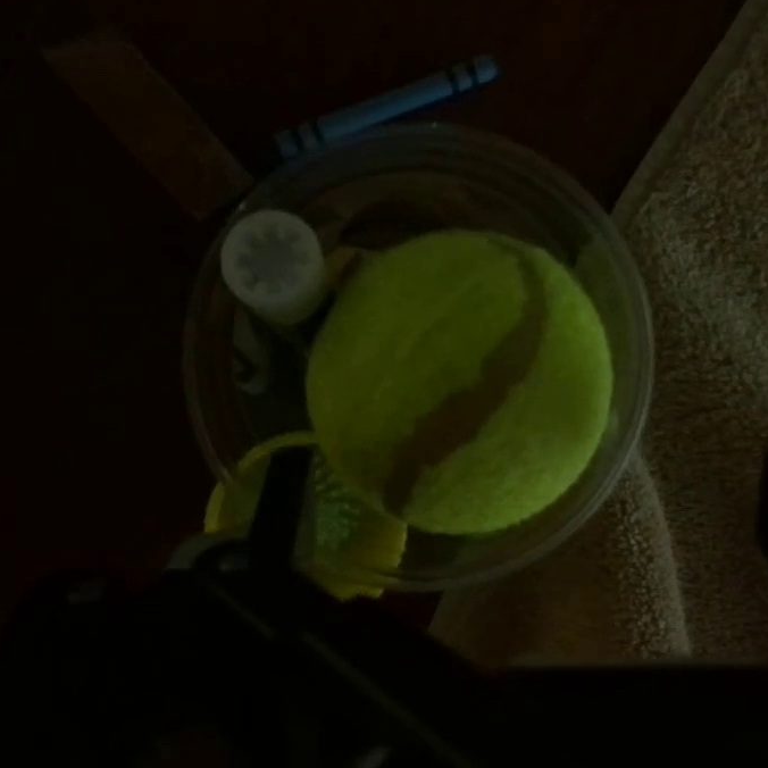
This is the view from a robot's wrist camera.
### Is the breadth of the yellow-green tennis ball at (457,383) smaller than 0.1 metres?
Yes.

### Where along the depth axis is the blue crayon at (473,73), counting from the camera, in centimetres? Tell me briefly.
Along the camera's viewing axis, the blue crayon at (473,73) is 26.3 centimetres out.

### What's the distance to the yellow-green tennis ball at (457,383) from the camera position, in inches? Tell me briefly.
The yellow-green tennis ball at (457,383) is at a depth of 5.9 inches.

